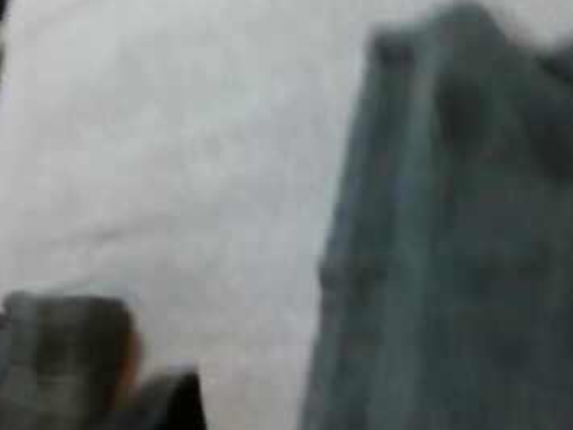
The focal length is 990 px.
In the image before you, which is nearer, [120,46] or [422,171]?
[422,171]

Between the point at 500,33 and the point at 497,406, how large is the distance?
0.626 ft

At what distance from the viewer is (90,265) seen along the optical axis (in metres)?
0.690

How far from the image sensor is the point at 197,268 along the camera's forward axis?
1.995 feet

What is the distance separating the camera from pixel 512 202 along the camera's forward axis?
0.457 metres

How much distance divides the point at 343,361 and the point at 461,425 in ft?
0.270

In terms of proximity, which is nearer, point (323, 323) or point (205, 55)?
point (323, 323)

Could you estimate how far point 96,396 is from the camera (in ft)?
1.981

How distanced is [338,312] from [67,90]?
0.370m

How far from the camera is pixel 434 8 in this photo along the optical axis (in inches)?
21.15

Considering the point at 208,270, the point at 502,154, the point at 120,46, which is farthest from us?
the point at 120,46

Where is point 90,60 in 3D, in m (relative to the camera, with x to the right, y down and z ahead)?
(-0.150, -0.119, 0.781)

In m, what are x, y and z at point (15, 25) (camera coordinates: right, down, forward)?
(-0.234, -0.166, 0.891)

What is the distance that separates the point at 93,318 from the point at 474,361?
26.4cm

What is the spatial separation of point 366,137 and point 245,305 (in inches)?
4.66

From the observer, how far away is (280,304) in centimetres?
54.8

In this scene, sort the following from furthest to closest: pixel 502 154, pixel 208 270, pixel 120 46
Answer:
pixel 120 46, pixel 208 270, pixel 502 154

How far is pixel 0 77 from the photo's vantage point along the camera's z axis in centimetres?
88.4

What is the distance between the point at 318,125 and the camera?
0.573 meters

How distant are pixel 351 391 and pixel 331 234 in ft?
0.295

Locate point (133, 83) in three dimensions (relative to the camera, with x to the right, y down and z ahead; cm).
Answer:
(-10.9, -9.5, 72.7)

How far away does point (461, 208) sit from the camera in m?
0.477

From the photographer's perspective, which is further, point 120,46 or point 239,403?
point 120,46
